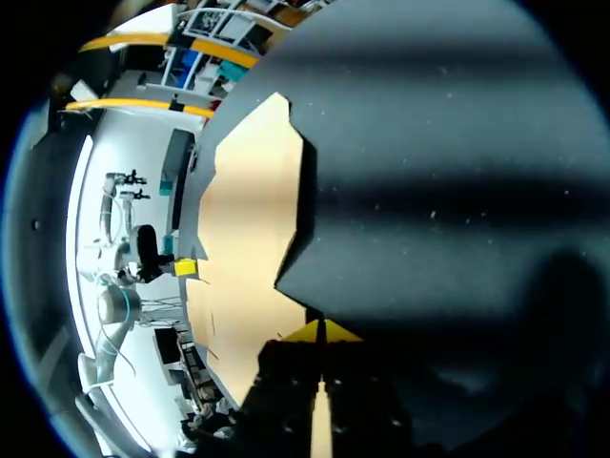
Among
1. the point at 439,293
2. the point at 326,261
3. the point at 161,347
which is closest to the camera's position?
the point at 439,293

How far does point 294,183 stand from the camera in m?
0.130

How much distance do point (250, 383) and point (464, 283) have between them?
0.240 metres

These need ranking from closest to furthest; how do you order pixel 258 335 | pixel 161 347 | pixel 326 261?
1. pixel 326 261
2. pixel 258 335
3. pixel 161 347

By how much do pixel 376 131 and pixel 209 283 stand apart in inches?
11.95

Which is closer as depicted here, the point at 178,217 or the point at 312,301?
the point at 312,301

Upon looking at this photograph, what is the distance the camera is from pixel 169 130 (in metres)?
2.105

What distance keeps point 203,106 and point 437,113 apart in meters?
3.720

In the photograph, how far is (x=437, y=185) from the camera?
7.2 cm

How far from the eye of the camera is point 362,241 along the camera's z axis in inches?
3.87

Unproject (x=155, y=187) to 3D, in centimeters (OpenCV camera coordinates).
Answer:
(-239.1, -84.5, 211.4)

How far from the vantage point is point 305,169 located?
0.427ft

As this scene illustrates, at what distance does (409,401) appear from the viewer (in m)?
0.071

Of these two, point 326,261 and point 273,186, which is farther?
point 273,186

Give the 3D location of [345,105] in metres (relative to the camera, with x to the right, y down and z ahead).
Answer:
(0.017, -0.091, 0.107)

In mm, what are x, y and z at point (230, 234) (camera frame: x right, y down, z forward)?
(-101, -12, 212)

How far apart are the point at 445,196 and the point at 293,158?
0.338 feet

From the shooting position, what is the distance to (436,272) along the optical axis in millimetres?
72

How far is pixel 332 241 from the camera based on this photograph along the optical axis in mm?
112

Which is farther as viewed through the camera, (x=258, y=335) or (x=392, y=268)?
(x=258, y=335)

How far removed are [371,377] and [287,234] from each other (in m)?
0.101

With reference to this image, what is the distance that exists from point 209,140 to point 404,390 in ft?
1.808

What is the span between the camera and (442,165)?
0.070m
